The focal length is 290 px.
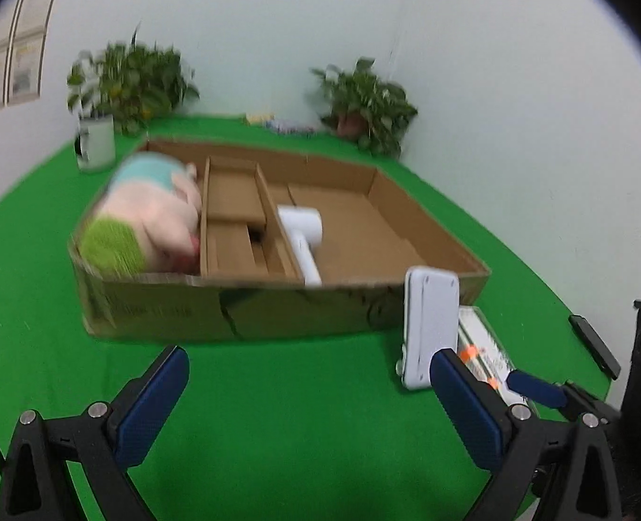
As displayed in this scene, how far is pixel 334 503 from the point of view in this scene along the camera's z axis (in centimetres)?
14.6

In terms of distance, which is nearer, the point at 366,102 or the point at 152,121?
the point at 152,121

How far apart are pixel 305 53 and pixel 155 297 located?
1.273 metres

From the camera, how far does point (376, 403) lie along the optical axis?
226mm

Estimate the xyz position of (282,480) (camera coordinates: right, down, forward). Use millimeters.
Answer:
(-24, 148, 153)

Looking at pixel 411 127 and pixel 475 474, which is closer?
pixel 475 474

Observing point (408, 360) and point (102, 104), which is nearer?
point (408, 360)

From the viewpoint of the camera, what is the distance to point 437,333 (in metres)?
0.243

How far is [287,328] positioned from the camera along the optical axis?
242mm

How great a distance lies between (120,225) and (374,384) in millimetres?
249

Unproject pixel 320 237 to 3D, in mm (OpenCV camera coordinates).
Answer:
(0, -27, 342)

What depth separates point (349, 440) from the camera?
19.2 cm

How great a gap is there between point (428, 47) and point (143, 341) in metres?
1.333

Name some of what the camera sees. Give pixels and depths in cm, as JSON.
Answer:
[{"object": "cardboard box", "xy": [231, 309], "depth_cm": 20.7}]

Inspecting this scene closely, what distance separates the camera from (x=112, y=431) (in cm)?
5.1

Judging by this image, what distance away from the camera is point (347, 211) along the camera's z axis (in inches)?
20.15

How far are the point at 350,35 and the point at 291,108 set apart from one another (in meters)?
0.462

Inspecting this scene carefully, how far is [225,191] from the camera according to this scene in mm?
356
